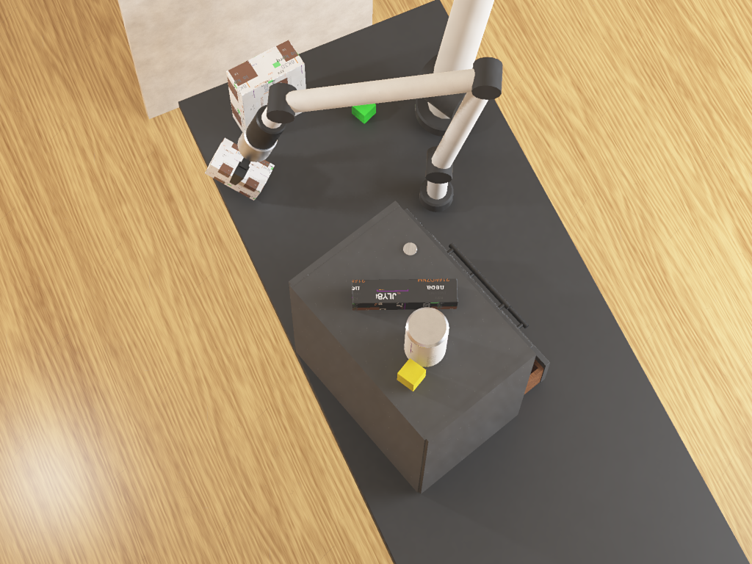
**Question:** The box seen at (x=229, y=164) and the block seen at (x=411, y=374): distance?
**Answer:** About 0.71 meters.

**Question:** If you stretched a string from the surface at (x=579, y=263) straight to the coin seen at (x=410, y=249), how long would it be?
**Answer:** About 0.53 meters.

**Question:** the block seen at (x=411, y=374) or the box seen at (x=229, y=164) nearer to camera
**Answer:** The block.

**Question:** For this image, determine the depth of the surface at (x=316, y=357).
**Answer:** About 3.16 meters.

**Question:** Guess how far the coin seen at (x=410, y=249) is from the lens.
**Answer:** About 2.98 meters.

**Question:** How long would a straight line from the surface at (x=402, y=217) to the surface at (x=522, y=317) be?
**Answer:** About 0.44 meters.

